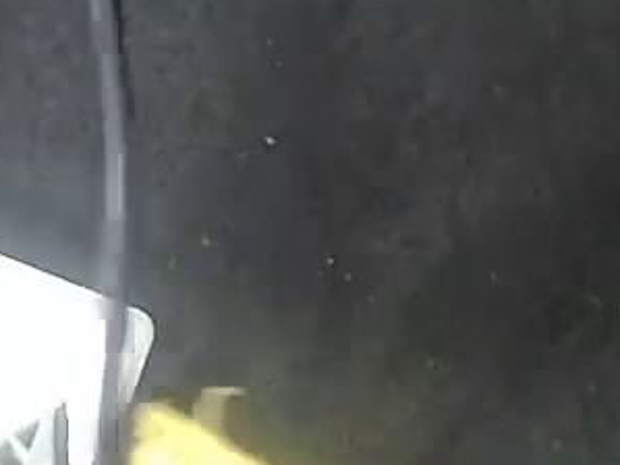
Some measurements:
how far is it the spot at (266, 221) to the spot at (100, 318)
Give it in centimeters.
3.0cm
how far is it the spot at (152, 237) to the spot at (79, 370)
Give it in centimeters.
2.4cm
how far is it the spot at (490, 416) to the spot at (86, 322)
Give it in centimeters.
6.3cm
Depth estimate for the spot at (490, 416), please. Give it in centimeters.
14.6cm
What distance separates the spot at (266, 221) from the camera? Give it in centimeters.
14.4cm
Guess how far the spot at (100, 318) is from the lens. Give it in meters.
0.145m
